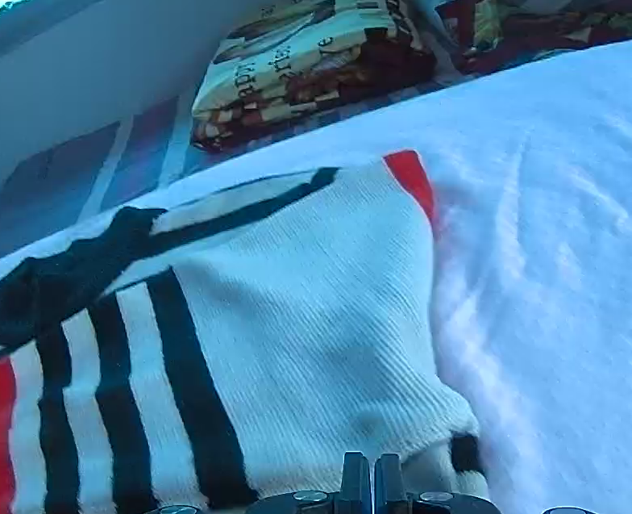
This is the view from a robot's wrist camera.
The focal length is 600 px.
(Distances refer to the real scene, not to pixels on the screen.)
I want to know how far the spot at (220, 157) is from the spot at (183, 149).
6.7 inches
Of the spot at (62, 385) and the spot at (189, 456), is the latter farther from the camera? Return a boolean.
false
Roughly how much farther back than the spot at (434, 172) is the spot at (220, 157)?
34.6 inches
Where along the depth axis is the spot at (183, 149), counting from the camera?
52.3 inches
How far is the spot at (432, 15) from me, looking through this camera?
51.9 inches
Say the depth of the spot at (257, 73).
45.6 inches
